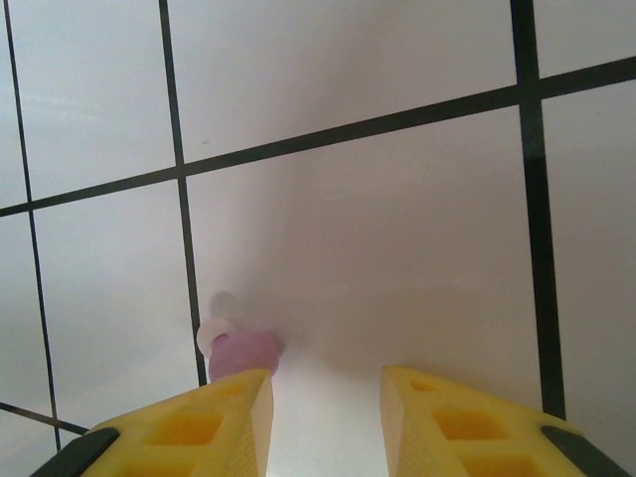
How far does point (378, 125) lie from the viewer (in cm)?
9.2

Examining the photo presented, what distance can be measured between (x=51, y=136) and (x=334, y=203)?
13.8 centimetres

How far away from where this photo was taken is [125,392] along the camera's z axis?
150 mm

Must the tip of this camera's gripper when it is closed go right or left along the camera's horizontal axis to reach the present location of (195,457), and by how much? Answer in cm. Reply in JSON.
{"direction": "left", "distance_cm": 2.0}

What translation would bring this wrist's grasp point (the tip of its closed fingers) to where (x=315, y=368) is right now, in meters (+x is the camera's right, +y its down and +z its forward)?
(-0.003, 0.000, 0.013)

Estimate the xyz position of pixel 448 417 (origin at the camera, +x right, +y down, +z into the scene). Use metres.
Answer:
(0.024, 0.032, 0.070)

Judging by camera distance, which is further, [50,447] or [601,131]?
[50,447]

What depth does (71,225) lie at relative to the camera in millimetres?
161

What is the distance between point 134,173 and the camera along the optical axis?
0.14 metres

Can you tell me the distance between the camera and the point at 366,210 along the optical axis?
95 millimetres

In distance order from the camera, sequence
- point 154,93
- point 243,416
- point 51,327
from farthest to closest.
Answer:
1. point 51,327
2. point 154,93
3. point 243,416

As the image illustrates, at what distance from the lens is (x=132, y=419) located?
0.07 metres

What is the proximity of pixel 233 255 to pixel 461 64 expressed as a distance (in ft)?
0.26

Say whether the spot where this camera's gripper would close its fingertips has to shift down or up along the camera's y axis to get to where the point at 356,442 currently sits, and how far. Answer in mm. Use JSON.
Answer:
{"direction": "down", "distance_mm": 18}

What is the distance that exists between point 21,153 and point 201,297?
0.413 feet

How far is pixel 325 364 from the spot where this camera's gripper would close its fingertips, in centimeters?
1.2

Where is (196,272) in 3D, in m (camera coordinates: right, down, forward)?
(-0.039, 0.010, 0.126)

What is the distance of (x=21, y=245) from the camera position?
0.605 feet

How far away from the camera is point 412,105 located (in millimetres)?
88

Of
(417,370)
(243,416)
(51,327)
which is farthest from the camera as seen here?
(51,327)

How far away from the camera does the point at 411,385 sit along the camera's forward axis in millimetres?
80

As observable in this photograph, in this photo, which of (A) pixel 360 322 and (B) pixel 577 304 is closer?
(B) pixel 577 304

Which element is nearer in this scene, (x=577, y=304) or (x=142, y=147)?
(x=577, y=304)

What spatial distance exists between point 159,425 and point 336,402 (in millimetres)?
50

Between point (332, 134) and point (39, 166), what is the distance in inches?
5.73

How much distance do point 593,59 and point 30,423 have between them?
258 millimetres

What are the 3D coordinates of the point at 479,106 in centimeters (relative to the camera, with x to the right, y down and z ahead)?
(3.4, -2.8, 8.1)
